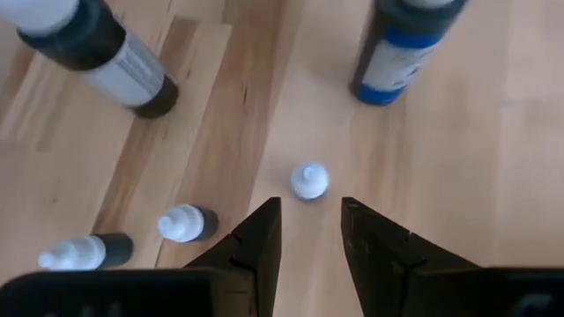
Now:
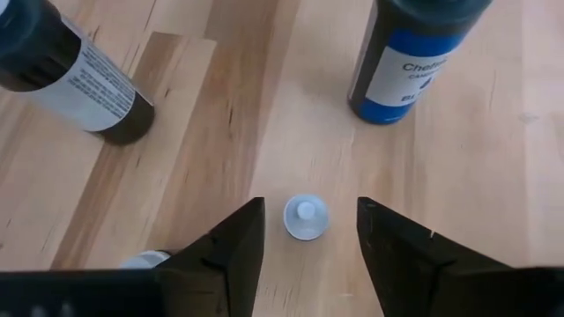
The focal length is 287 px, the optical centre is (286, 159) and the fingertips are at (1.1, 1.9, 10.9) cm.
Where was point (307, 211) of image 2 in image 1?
[311, 174]
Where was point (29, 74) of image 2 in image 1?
[87, 58]
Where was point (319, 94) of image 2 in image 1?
[323, 75]
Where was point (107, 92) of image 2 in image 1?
[144, 73]
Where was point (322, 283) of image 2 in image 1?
[320, 242]
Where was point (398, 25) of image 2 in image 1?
[389, 25]
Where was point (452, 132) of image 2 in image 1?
[438, 113]
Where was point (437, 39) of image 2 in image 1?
[421, 36]
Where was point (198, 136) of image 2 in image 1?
[217, 112]
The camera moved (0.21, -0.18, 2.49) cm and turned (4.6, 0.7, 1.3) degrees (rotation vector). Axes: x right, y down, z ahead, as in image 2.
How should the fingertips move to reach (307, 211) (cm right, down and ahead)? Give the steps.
Same point in image 1: (311, 174)
Lens distortion: small
Corrected for the turn = (311, 174) rotated by (-4.6, -0.7, -1.3) degrees = (308, 197)
Disparity in y = 197 - 211 = -14 px
Pixels from centre = 197 - 159 = 38 px
Depth = (focal length · move down - pixels from centre · move ahead) / disparity = (287 · (-0.18) - 38 · 2.49) / (-14) = (-51.66 - 94.62) / (-14) = -146.28 / (-14) = 10.4 cm
Right of the camera = (x - centre x) · depth / focal length = (307 - 286) · 10.4 / 287 = 0.8 cm
Down from the camera = (y - centre y) · depth / focal length = (211 - 159) · 10.4 / 287 = 1.9 cm
Offset = (right, down, depth) - fingertips = (0.8, 1.9, 10.4) - (1.1, 1.9, 10.9) = (-0.3, 0.0, -0.5) cm
Between the fingers? yes
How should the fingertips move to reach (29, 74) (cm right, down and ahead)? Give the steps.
Same point in image 1: (87, 58)
Lens distortion: small
Corrected for the turn = (87, 58) rotated by (-4.6, -0.7, -1.3) degrees = (85, 87)
Disparity in x = 85 - 29 = 56 px
Pixels from centre = 85 - 286 = -201 px
Depth = (focal length · move right - pixels from centre · move ahead) / disparity = (287 · 0.21 - (-201) · 2.49) / 56 = (60.27 - (-500.49)) / 56 = 560.76 / 56 = 10.0 cm
Right of the camera ≈ -9.1 cm
Down from the camera ≈ -3.0 cm
Offset = (right, down, depth) - fingertips = (-9.1, -3.0, 10.0) - (1.1, 1.9, 10.9) = (-10.2, -4.9, -0.9) cm
Between the fingers? no
